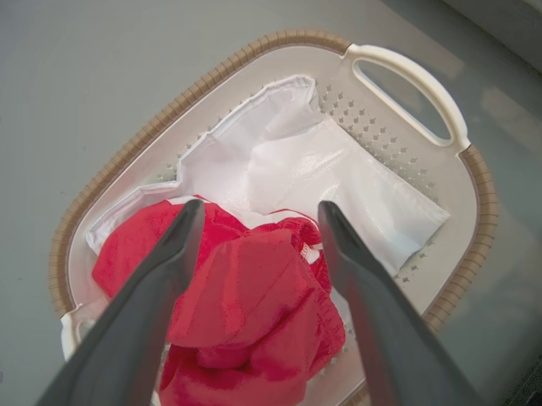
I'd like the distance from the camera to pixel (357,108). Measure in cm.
26.4
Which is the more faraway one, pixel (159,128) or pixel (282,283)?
pixel (159,128)
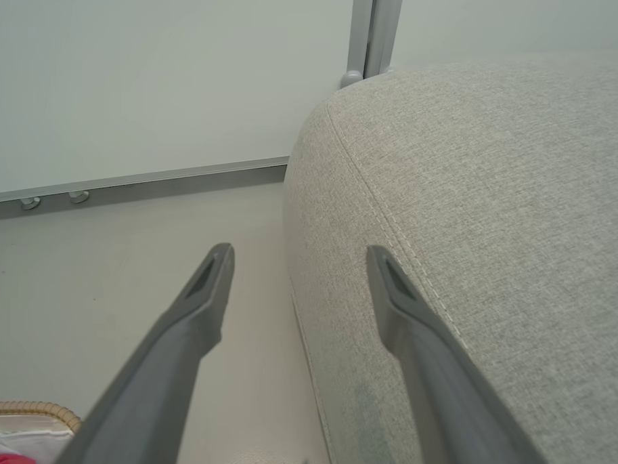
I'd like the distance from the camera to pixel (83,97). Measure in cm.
48.9
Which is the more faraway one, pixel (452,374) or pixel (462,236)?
pixel (462,236)
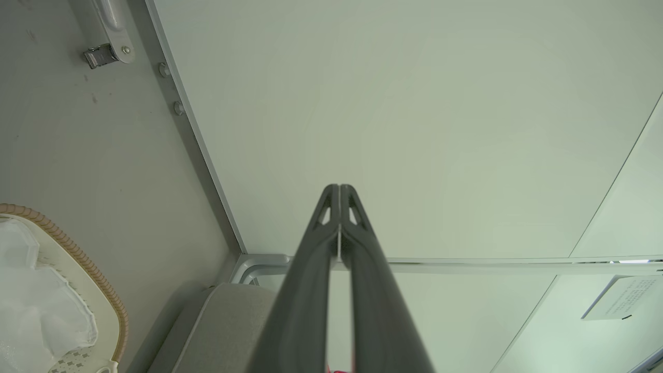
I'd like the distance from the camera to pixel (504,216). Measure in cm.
69.5
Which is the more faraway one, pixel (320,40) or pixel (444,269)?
pixel (444,269)
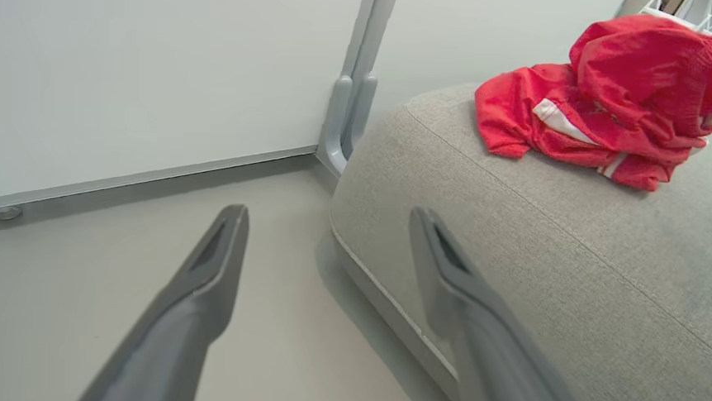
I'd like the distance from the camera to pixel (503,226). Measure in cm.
41.8
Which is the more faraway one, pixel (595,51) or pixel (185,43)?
pixel (185,43)
